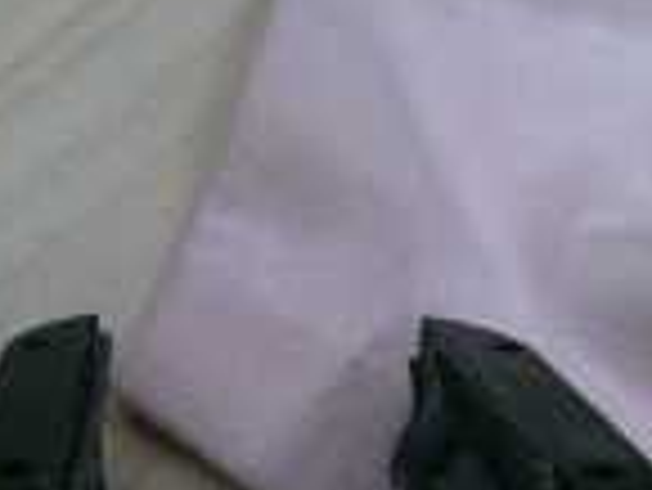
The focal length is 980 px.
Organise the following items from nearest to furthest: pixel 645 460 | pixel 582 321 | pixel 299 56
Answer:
pixel 645 460, pixel 582 321, pixel 299 56

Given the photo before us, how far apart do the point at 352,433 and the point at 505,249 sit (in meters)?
0.026

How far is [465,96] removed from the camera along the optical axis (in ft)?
0.438

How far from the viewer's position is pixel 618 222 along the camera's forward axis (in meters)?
0.113

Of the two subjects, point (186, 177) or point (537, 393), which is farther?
point (186, 177)

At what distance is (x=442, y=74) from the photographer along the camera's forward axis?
5.28 inches

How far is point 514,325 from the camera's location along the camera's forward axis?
105 millimetres

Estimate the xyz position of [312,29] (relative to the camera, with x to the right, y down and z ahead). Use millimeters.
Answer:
(-2, -28, 131)

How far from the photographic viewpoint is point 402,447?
9.6 centimetres

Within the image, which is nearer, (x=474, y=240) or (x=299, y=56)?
(x=474, y=240)

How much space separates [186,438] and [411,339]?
0.030 metres

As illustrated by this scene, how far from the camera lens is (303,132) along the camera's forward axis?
12.5cm

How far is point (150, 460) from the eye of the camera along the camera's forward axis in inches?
4.41

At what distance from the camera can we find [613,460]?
0.074m

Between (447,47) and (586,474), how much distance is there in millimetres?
76

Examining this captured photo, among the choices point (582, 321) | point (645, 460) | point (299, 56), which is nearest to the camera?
point (645, 460)

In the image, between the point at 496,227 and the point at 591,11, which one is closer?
the point at 496,227

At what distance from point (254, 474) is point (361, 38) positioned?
0.058m

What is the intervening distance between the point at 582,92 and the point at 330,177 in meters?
0.037

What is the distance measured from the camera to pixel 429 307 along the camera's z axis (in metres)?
0.104

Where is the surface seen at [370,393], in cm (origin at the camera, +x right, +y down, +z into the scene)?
(0.4, 1.5, 10.0)

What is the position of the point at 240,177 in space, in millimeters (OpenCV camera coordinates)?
(-11, -8, 125)
